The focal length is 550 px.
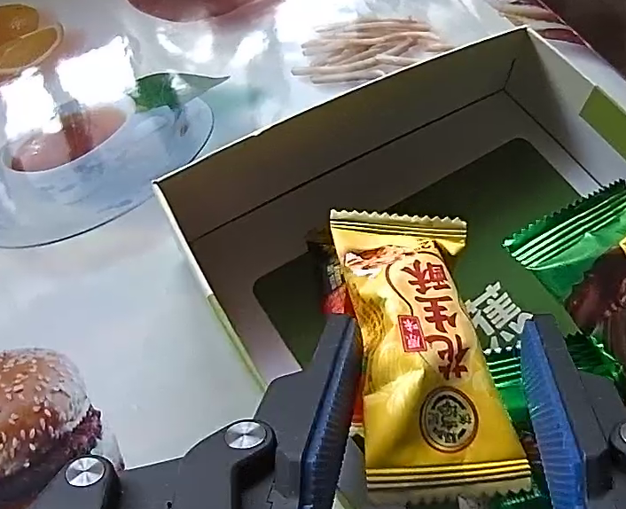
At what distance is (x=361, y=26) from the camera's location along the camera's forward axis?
0.233 meters

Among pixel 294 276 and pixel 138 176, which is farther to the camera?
pixel 138 176

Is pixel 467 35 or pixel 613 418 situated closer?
pixel 613 418

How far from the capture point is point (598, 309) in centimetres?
12.5

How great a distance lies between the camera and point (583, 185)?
18.5 cm

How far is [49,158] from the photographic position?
0.198m

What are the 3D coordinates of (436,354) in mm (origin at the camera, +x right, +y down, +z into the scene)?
(26, 22, 116)

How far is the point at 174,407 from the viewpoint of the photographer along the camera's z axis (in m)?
0.154

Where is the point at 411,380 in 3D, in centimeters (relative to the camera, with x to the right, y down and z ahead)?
(2.0, 2.7, 11.1)

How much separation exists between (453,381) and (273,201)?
92 mm

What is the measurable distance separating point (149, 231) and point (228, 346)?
5.0 centimetres

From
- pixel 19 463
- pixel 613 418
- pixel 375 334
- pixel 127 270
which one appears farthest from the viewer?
pixel 127 270

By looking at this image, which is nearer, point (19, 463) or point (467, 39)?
point (19, 463)

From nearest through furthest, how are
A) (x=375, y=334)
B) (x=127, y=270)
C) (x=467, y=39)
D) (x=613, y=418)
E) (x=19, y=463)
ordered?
(x=613, y=418) < (x=375, y=334) < (x=19, y=463) < (x=127, y=270) < (x=467, y=39)

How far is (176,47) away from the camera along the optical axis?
226 millimetres

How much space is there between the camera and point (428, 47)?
22.5cm

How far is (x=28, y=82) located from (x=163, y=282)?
0.127m

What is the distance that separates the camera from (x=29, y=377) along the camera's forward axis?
0.515 feet

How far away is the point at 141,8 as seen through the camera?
0.241 m

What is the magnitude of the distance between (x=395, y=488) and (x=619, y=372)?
0.065 meters

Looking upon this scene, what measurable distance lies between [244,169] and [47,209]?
84mm

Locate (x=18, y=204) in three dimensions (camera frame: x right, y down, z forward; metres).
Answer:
(-0.115, -0.015, 0.187)

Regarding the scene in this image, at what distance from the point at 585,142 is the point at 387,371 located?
0.420 feet
